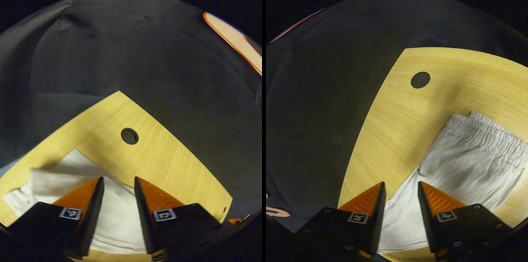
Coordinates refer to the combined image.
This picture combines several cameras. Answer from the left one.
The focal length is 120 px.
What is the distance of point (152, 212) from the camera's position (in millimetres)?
65

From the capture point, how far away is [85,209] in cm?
6.4

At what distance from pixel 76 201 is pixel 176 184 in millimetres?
382

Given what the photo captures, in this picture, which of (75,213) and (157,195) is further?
(157,195)

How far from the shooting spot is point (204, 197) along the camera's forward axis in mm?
370

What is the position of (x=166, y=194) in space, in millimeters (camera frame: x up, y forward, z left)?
(-69, 93, -35)

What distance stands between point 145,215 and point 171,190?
34.1cm

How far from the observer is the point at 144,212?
69 millimetres

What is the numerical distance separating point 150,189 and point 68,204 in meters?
0.081

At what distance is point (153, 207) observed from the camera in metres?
0.073

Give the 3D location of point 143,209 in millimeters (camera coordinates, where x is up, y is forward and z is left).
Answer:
(-71, 73, -12)

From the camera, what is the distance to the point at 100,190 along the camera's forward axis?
0.347ft

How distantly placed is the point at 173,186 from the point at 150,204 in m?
0.338

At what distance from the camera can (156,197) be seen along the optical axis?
0.089 metres

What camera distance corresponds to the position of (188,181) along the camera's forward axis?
0.382 meters
